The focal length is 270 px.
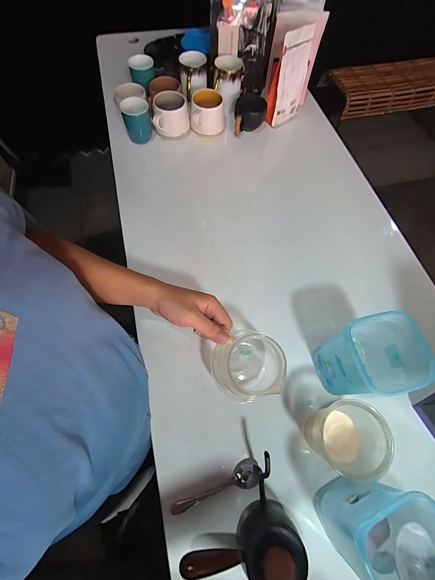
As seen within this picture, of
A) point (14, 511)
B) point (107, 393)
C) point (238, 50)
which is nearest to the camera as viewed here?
point (14, 511)

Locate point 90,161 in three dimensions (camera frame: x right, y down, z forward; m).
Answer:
(-0.916, -0.923, 1.936)

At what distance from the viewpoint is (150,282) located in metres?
0.369

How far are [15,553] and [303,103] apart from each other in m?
0.991

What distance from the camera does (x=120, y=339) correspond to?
342 mm

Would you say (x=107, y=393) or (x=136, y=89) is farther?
(x=136, y=89)

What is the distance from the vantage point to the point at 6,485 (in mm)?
166

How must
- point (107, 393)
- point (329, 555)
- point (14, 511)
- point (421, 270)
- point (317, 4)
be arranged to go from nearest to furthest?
point (14, 511), point (107, 393), point (329, 555), point (421, 270), point (317, 4)

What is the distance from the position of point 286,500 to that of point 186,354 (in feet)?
0.863

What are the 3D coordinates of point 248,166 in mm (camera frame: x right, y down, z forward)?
(85, -344, 750)

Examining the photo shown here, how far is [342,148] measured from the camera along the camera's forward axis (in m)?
0.717

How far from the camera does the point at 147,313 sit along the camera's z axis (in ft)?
1.653

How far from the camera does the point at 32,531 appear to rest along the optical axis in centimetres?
18.4

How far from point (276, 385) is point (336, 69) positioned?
2.210 m

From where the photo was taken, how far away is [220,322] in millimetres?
367

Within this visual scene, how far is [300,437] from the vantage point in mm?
429

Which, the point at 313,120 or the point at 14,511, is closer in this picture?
the point at 14,511

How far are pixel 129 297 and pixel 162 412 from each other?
7.84 inches

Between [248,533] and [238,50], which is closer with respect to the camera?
[248,533]

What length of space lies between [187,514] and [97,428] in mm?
227

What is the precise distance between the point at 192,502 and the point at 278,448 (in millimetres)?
148

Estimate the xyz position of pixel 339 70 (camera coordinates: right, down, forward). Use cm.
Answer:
(79.2, -142.4, 174.6)

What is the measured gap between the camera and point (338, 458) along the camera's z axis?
0.373m
